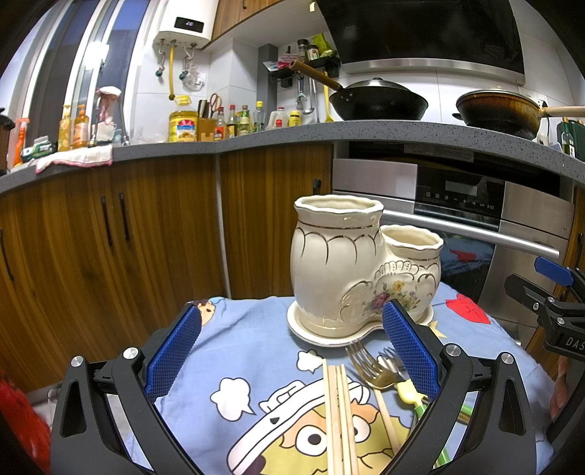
(1) Could you estimate how far the wok seen at x=376, y=100 is from the camera? Answer in a sentence.
Solution: From where the picture was taken, the wok seen at x=376, y=100 is about 54 centimeters away.
(2) How far is the point at x=453, y=197 from the yellow-green spoon seen at x=411, y=394? Answer in a sentence.
Solution: Measured point to point, the point at x=453, y=197 and the yellow-green spoon seen at x=411, y=394 are 37 centimeters apart.
(3) I'd like the distance from the camera to the cream ceramic double-pot utensil holder seen at x=350, y=270. Answer in a sentence.
Solution: From the lens, the cream ceramic double-pot utensil holder seen at x=350, y=270 is about 18 centimeters away.
(4) How far does the camera sit from the blue cartoon cloth seen at x=255, y=350? Answer in a sentence.
Solution: The estimated depth of the blue cartoon cloth seen at x=255, y=350 from the camera is 22 centimeters.
(5) Which is farther away in this picture, the yellow-green spoon seen at x=411, y=394 or the gold fork seen at x=369, y=369? Answer in a sentence.
Solution: Of the yellow-green spoon seen at x=411, y=394 and the gold fork seen at x=369, y=369, the one with the larger depth is the gold fork.
(6) is the point at x=453, y=197 further away than 20 centimeters from cam
Write 1 for yes and 0 for no.
Solution: 1
(7) ok so the point at x=291, y=415 and the point at x=263, y=122, which one is further away from the camera in this shot
Answer in a sentence.
Solution: From the camera's viewpoint, the farther of the point at x=291, y=415 and the point at x=263, y=122 is the point at x=263, y=122.
